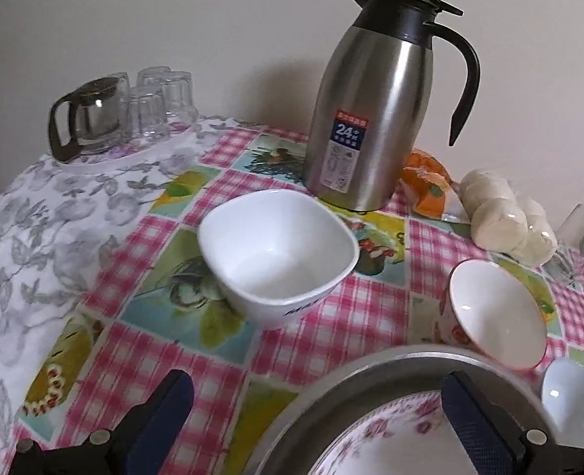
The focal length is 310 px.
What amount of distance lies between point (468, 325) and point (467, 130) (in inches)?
14.19

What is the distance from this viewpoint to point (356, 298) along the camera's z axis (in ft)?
0.878

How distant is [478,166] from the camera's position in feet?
1.553

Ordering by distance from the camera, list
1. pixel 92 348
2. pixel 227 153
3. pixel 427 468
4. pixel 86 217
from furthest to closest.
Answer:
pixel 227 153
pixel 86 217
pixel 92 348
pixel 427 468

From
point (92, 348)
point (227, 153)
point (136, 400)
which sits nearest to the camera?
point (136, 400)

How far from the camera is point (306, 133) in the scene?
53.0cm

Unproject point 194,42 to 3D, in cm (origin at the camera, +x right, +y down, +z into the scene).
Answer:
(-18.4, -37.0, 46.1)

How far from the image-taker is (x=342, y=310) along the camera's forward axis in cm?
25.7

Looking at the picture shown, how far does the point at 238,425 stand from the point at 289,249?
165 mm

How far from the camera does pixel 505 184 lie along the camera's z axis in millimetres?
363

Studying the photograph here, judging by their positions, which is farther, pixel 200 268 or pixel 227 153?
pixel 227 153

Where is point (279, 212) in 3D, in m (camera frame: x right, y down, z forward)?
(-0.011, -0.022, 0.270)

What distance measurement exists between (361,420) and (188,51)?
2.010 ft

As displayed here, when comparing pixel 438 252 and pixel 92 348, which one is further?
pixel 438 252

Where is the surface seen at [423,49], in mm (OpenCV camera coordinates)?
(130, -206, 254)

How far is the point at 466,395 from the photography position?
0.078 metres

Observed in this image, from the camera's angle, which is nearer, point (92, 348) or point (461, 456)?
point (461, 456)

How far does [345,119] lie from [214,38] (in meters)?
0.345

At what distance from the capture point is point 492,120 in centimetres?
41.8

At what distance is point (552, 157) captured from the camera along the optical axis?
1.333 feet

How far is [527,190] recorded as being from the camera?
0.462 metres

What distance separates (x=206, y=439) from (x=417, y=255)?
0.920 ft

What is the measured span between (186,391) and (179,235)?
225 mm
